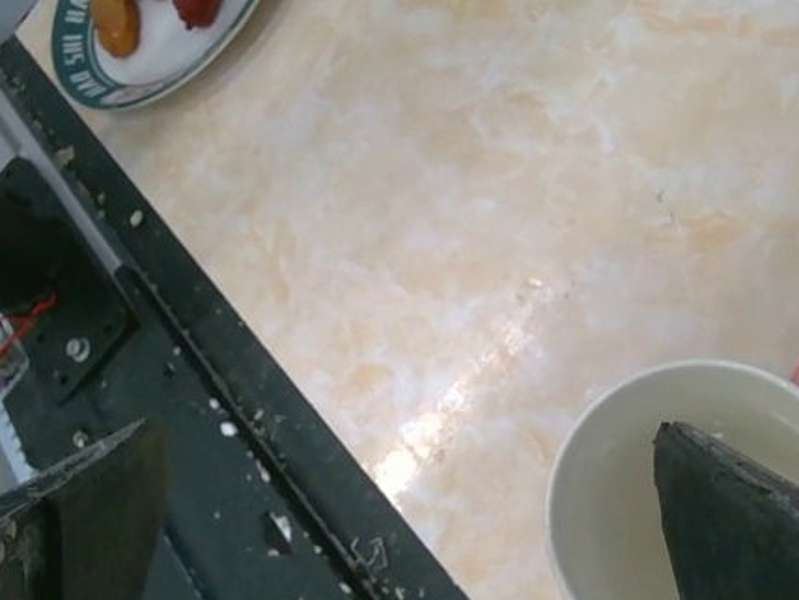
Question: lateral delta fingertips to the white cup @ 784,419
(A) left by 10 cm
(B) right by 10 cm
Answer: B

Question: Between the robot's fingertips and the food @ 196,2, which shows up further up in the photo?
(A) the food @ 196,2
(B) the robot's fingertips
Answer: A

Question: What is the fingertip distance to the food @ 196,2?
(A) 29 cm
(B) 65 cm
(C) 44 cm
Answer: C

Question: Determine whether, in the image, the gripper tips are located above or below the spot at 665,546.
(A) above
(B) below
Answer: A

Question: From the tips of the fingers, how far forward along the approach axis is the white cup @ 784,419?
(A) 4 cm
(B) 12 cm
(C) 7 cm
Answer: A

